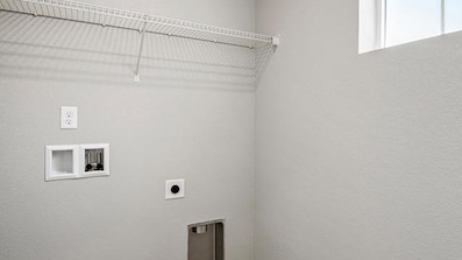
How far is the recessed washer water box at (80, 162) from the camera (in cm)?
168.9
